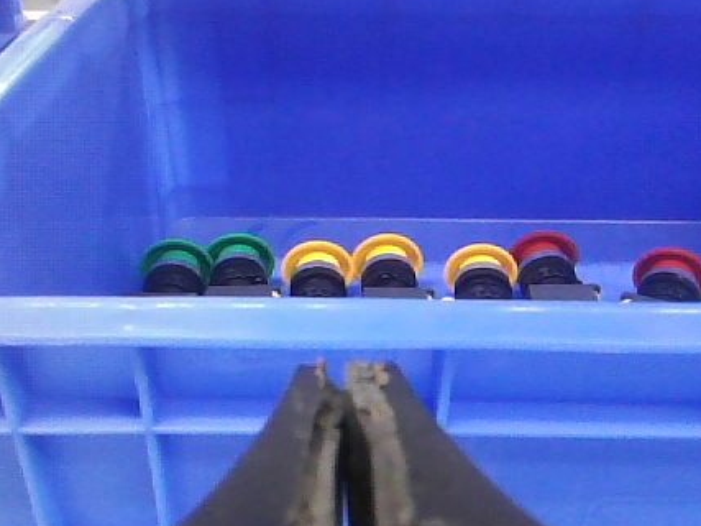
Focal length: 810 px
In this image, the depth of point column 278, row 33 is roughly 44 centimeters.
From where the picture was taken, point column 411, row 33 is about 44 centimeters away.
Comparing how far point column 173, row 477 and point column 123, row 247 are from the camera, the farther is point column 123, row 247.
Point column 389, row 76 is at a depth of 45 centimeters.
